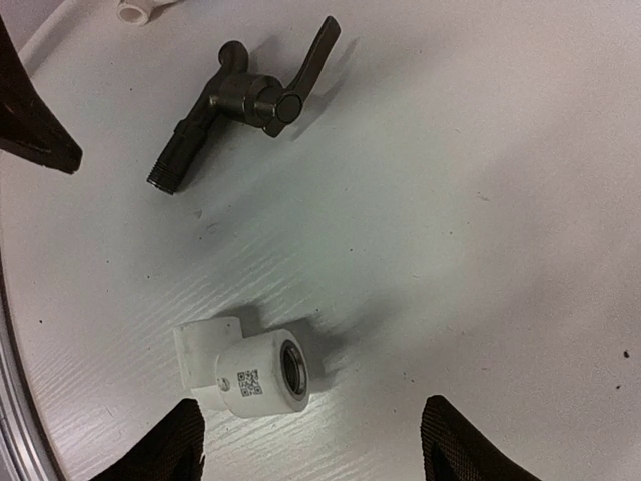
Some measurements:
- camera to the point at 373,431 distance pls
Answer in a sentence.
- Seen from the camera, the point at 373,431 lies at a depth of 147 mm.
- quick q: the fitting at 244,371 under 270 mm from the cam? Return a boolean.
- True
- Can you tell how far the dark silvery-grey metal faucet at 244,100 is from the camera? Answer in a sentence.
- The distance between the lens and the dark silvery-grey metal faucet at 244,100 is 165 mm.
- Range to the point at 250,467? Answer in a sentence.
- From the lens, the point at 250,467 is about 158 mm away.
